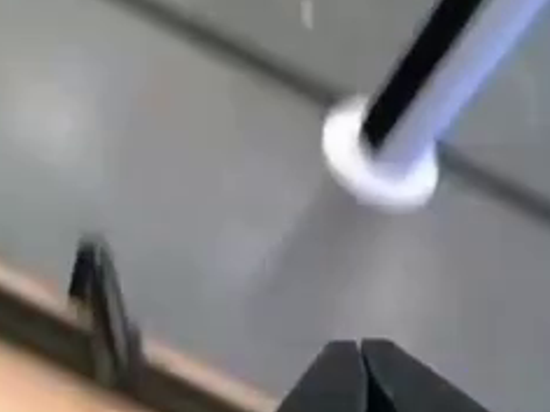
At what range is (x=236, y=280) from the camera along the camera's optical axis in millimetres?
1470

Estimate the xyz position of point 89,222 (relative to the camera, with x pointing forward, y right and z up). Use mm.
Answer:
(1433, -350, -32)

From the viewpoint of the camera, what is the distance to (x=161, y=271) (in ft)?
4.678

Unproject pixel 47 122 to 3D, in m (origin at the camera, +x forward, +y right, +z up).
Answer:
(1.536, -0.458, 0.168)

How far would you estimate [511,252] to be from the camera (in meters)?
1.769

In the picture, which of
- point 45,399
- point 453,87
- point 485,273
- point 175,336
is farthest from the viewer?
point 485,273

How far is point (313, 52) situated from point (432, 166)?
420 millimetres

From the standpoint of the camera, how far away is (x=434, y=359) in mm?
1520

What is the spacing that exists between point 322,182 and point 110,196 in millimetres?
476

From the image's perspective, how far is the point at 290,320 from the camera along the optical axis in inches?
57.44

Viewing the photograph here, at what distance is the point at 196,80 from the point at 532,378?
987mm

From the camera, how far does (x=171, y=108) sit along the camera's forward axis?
65.79 inches

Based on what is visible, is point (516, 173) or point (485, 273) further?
point (516, 173)

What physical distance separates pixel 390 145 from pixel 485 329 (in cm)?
45.2

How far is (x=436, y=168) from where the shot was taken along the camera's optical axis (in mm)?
1846

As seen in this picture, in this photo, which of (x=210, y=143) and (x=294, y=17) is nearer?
(x=210, y=143)

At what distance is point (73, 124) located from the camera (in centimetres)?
155.6

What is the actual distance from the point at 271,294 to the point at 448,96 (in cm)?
54.6

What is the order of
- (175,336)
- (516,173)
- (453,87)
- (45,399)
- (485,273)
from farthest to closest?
(516,173), (485,273), (453,87), (175,336), (45,399)

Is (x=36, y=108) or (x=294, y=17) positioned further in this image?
(x=294, y=17)

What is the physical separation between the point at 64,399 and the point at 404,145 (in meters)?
1.387

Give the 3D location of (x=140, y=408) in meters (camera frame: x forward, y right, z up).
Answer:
(0.384, -0.069, -0.104)

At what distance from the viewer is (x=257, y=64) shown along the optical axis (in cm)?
184.8
